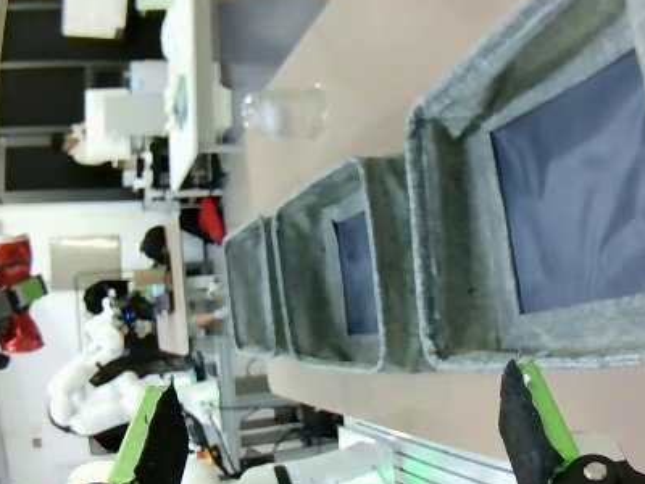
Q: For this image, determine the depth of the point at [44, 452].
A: 4882 millimetres.
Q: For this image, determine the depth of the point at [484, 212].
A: 495 millimetres.
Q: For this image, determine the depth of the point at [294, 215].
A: 819 millimetres.
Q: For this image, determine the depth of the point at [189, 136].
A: 2142 millimetres.
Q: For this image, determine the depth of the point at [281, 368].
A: 1129 millimetres.
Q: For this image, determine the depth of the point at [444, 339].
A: 469 millimetres.
